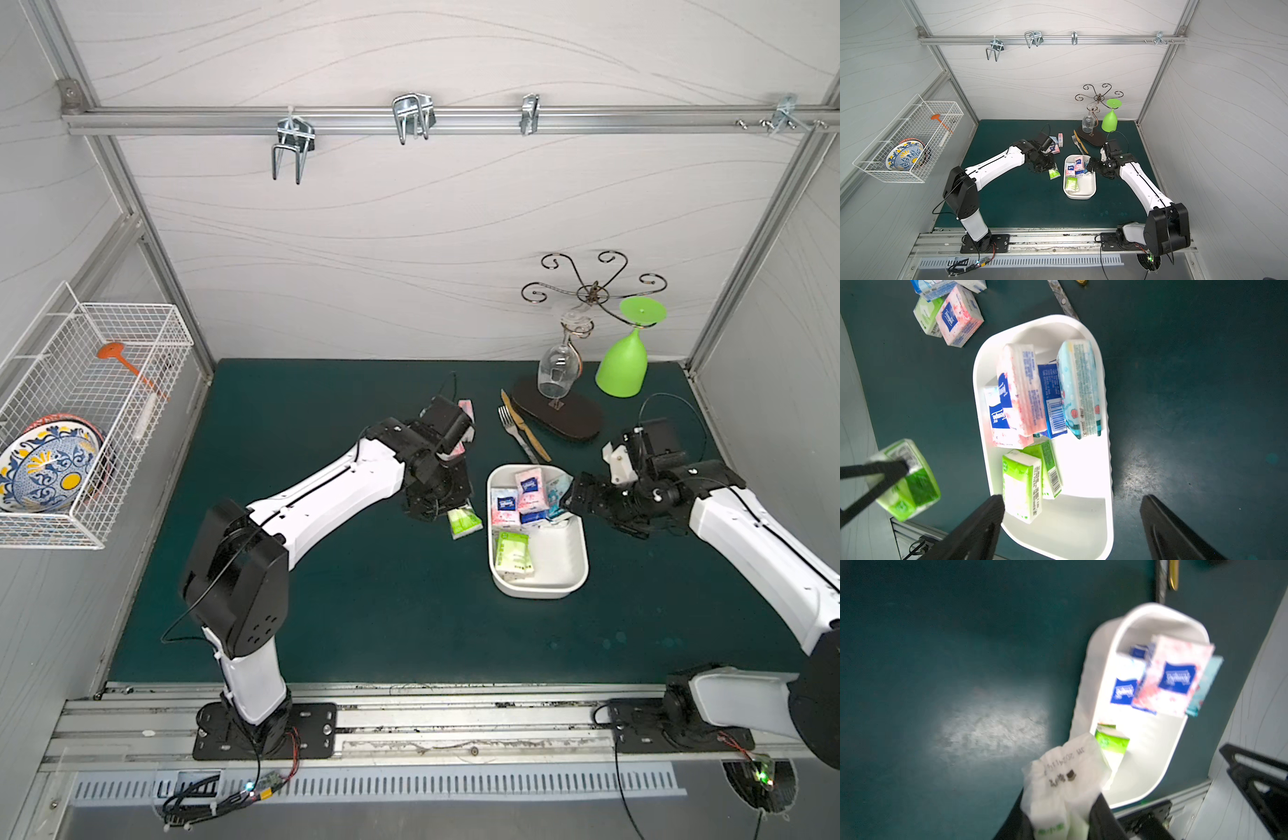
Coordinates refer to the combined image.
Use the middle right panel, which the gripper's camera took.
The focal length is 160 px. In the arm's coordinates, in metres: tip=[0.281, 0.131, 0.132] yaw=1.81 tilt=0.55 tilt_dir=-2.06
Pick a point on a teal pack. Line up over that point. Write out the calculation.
Teal pack: at (1080, 389)
Spot straight below the gripper: (1110, 448)
Offset right in the picture ≈ -0.012 m
Offset up in the picture ≈ 0.069 m
Picture right, in the arm's axes = (cos(yaw), sin(yaw)) = (cos(1.81), sin(1.81)) = (-0.237, 0.972)
Picture up, in the arm's axes = (-sin(yaw), cos(yaw)) = (-0.972, -0.237)
Move = offset right × picture right + offset up × picture up = -0.012 × (-0.237, 0.972) + 0.069 × (-0.972, -0.237) = (-0.064, -0.028) m
Goal = tip + move = (0.281, 0.131) + (-0.064, -0.028) = (0.217, 0.103) m
Distance to move = √((-0.064)² + (-0.028)²) = 0.070 m
Already lined up (within 0.02 m)? 0.070 ≥ 0.02, so no
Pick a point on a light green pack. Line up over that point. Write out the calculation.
Light green pack: at (908, 481)
Spot straight below the gripper: (1110, 448)
Offset right in the picture ≈ -0.199 m
Offset up in the picture ≈ -0.027 m
Picture right, in the arm's axes = (cos(yaw), sin(yaw)) = (cos(1.81), sin(1.81)) = (-0.237, 0.972)
Picture up, in the arm's axes = (-sin(yaw), cos(yaw)) = (-0.972, -0.237)
Move = offset right × picture right + offset up × picture up = -0.199 × (-0.237, 0.972) + (-0.027) × (-0.972, -0.237) = (0.073, -0.187) m
Goal = tip + move = (0.281, 0.131) + (0.073, -0.187) = (0.354, -0.056) m
Distance to move = √(0.073² + (-0.187)²) = 0.201 m
Already lined up (within 0.02 m)? 0.201 ≥ 0.02, so no
